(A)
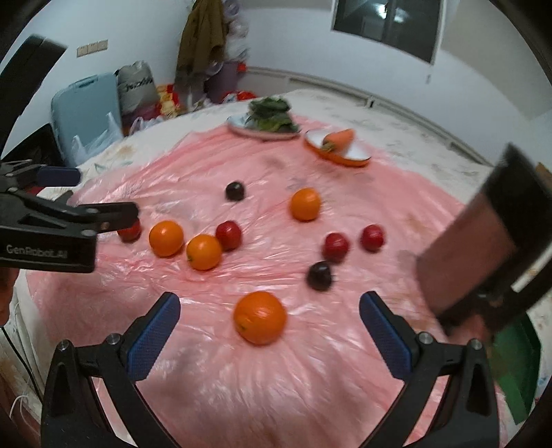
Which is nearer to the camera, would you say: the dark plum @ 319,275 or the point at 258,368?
the point at 258,368
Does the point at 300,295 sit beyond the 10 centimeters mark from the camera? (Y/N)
Y
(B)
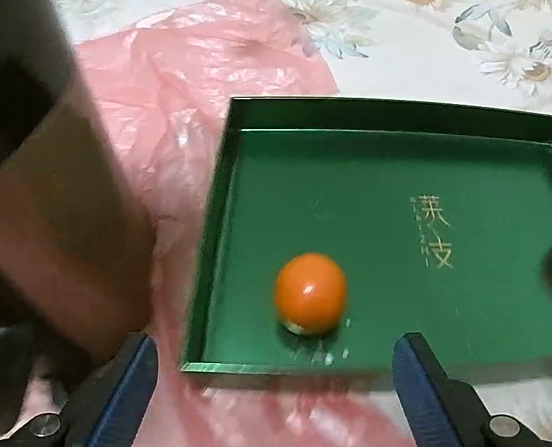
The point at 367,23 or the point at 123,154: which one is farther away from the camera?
the point at 367,23
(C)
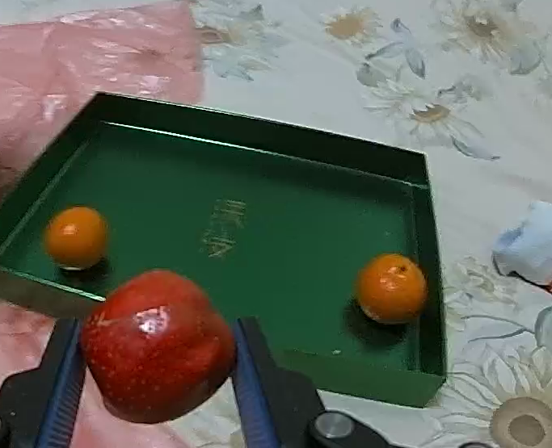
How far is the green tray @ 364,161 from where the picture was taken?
42.7 centimeters
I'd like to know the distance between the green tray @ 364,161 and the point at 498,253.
14.0 centimeters
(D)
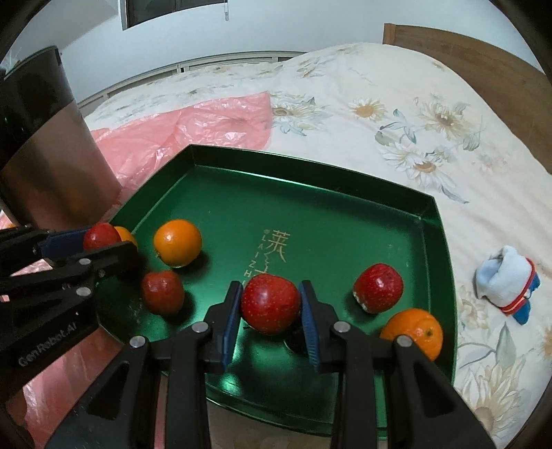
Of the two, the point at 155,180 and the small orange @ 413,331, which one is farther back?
the point at 155,180
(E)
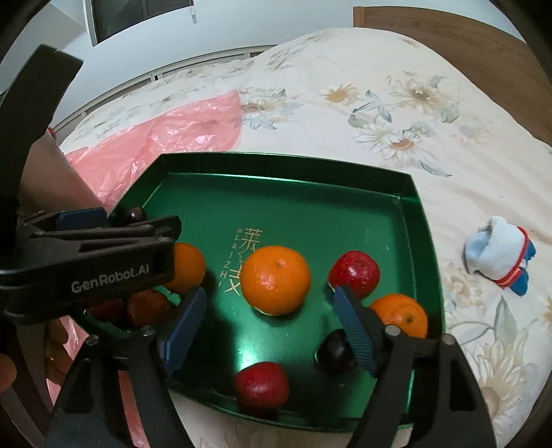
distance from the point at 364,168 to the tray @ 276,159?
9.1 centimeters
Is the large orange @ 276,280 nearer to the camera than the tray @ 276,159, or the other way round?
the large orange
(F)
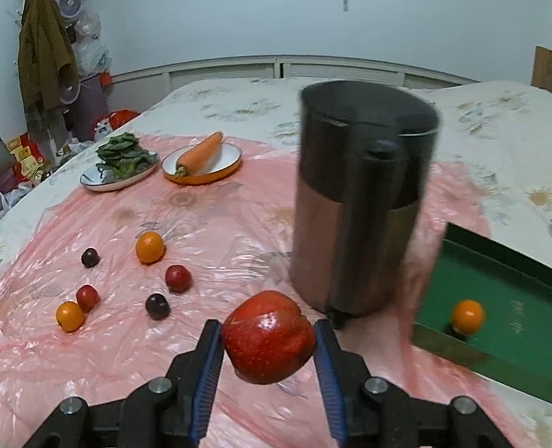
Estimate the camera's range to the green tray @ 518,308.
30.9 centimeters
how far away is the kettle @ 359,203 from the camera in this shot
18.3 centimeters
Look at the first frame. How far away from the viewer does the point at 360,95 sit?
146.3 centimeters
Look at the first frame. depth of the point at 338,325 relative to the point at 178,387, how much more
5.9 centimeters
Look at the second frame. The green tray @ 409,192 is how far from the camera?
29.7 centimeters
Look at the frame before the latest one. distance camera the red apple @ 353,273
12.0 centimeters
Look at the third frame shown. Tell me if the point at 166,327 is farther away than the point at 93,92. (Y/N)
N
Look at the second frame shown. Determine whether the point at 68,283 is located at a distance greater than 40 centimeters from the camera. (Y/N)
N
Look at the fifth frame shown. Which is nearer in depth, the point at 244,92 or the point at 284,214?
the point at 284,214
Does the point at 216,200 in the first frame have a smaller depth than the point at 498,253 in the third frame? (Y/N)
Y
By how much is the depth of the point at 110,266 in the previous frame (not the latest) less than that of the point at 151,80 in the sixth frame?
187.7 centimeters
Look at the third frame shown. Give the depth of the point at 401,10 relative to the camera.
62.8 centimeters
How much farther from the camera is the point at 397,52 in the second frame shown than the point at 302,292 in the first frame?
22.3 centimeters
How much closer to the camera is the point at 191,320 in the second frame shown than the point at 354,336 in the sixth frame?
9.5 centimeters
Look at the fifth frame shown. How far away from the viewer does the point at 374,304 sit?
11.2 centimeters
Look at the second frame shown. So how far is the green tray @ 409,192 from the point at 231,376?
18.2 centimeters
